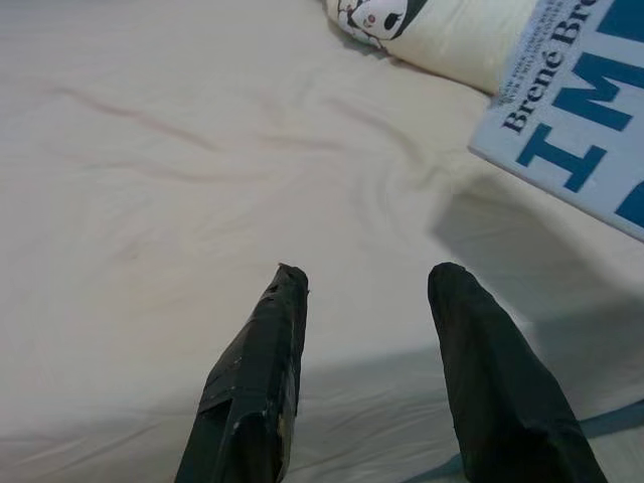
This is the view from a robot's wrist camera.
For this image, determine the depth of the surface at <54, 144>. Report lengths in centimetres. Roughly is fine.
45
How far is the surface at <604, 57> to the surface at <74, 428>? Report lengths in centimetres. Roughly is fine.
37
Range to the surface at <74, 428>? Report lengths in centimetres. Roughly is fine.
25
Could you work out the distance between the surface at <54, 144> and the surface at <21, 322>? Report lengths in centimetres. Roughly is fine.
24
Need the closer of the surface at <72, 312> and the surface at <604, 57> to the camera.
surface at <604, 57>
